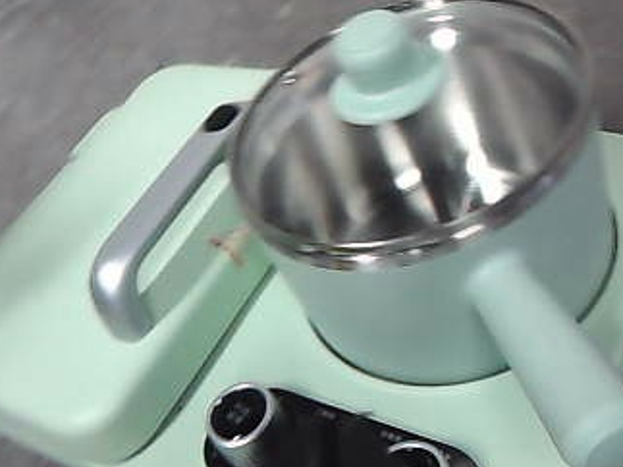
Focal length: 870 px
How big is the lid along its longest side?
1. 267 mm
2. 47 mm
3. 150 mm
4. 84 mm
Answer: 3
